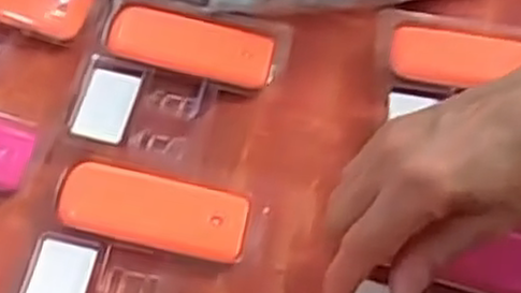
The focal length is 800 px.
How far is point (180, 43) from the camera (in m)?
0.515
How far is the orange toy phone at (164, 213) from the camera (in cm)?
45.8
